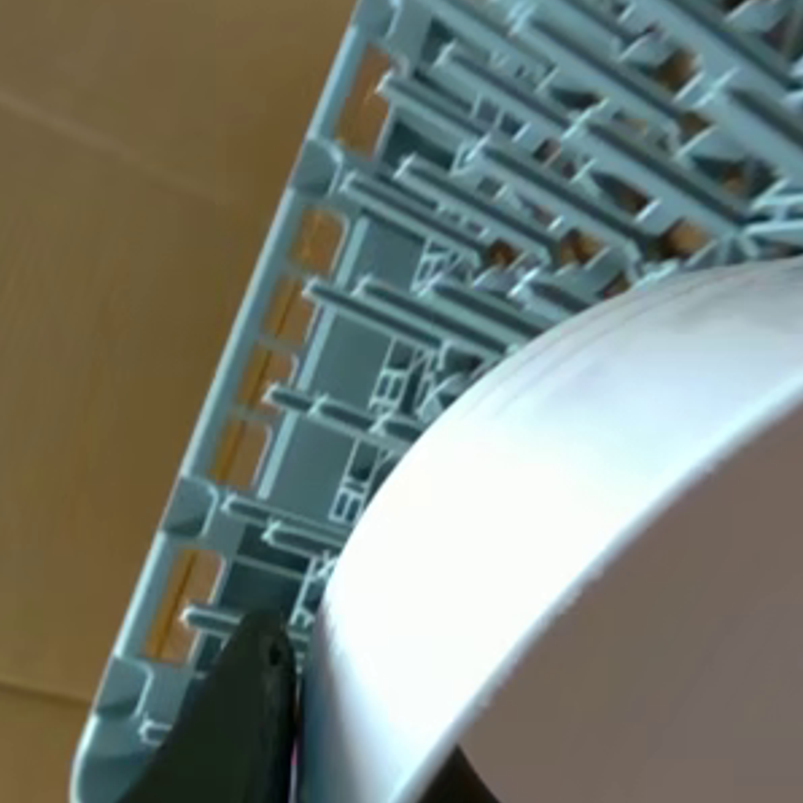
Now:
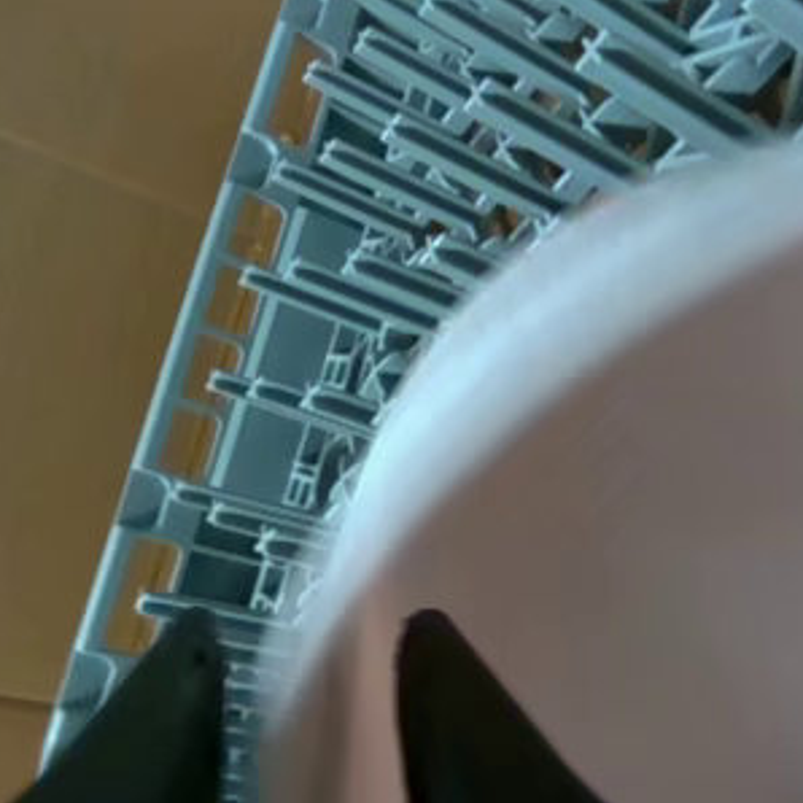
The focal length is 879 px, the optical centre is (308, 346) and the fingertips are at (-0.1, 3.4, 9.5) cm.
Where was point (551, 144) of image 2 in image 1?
[647, 176]
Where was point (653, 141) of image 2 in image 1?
[753, 177]
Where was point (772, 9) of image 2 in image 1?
out of view
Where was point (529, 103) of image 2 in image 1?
[621, 131]
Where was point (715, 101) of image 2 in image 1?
out of view
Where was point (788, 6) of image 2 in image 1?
out of view
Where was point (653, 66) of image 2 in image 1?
[770, 104]
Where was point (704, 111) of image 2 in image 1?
out of view
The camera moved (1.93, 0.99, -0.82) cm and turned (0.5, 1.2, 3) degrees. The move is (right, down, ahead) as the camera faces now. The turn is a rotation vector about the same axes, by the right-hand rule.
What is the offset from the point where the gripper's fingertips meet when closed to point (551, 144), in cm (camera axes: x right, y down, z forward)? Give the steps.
Match in image 1: (647, 176)
Lens distortion: small
With the camera's turn undone = (647, 176) rotated by (-0.5, -1.2, -3) degrees = (616, 168)
Disparity in x = 616 - 551 = 65 px
Pixels from centre = 616 - 308 = 308 px
Depth = (focal length · move right - pixels from centre · move ahead) / disparity = (879 · 1.93 - 308 · (-0.82)) / 65 = (1696.47 - (-252.56)) / 65 = 1949.03 / 65 = 30.0 cm
Right of the camera = (x - centre x) · depth / focal length = (551 - 308) · 30.0 / 879 = 8.3 cm
Down from the camera = (y - centre y) · depth / focal length = (144 - 346) · 30.0 / 879 = -6.9 cm
From the fingertips = (right, down, depth) - fingertips = (8.3, -6.9, 30.0) - (-0.1, 3.4, 9.5) = (8.4, -10.3, 20.5) cm
Between the fingers? no
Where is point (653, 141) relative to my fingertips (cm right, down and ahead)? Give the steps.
Match in image 1: (753, 177)
Lens distortion: small
With the camera's turn undone = (753, 177) rotated by (-0.5, -1.2, -3) degrees = (720, 164)
Disparity in x = 720 - 653 = 67 px
Pixels from centre = 720 - 308 = 412 px
Depth = (focal length · move right - pixels from centre · move ahead) / disparity = (879 · 1.93 - 412 · (-0.82)) / 67 = (1696.47 - (-337.84)) / 67 = 2034.31 / 67 = 30.4 cm
Right of the camera = (x - centre x) · depth / focal length = (653 - 308) · 30.4 / 879 = 11.9 cm
Down from the camera = (y - centre y) · depth / focal length = (141 - 346) · 30.4 / 879 = -7.1 cm
From the fingertips = (right, down, depth) - fingertips = (11.9, -7.1, 30.4) - (-0.1, 3.4, 9.5) = (12.0, -10.5, 20.9) cm
Between the fingers? no
